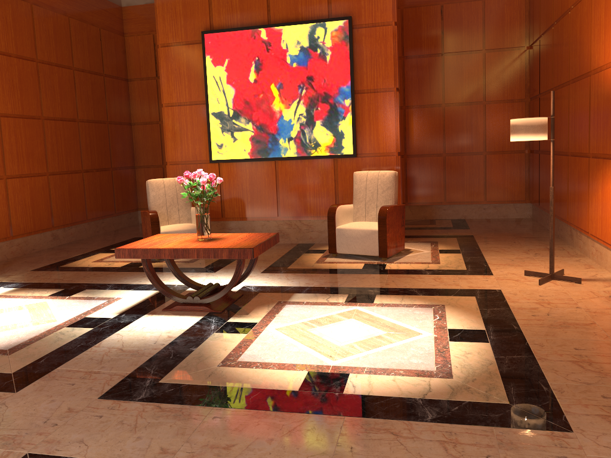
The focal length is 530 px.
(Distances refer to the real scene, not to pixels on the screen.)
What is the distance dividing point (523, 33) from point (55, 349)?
776 centimetres

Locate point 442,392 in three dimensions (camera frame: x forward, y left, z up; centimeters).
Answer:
(267, -69, -93)

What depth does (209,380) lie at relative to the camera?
2939 mm

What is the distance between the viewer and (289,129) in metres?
6.87

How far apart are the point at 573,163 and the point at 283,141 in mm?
3444

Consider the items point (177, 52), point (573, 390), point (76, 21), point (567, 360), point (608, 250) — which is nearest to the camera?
point (573, 390)

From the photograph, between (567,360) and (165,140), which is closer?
(567,360)

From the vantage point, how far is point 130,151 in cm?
979

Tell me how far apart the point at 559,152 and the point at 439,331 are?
4006 mm

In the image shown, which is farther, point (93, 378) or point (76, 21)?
point (76, 21)

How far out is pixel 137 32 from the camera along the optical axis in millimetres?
9627

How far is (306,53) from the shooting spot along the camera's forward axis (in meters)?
6.71

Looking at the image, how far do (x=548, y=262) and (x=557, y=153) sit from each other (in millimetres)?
1891

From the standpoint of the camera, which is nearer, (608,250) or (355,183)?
(608,250)

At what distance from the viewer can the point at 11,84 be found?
23.0 ft

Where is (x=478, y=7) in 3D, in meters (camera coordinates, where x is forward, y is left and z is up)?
(8.27, -2.71, 3.14)

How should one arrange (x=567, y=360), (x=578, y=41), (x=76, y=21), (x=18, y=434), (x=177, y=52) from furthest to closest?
(x=76, y=21)
(x=177, y=52)
(x=578, y=41)
(x=567, y=360)
(x=18, y=434)

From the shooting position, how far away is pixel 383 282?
4.89 metres

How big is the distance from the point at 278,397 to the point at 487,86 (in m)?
7.05

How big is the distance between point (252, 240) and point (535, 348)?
7.25 ft

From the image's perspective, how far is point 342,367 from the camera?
304 cm

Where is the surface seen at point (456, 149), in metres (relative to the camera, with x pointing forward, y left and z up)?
(8.59, -2.46, 0.95)

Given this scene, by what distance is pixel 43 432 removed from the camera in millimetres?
2449
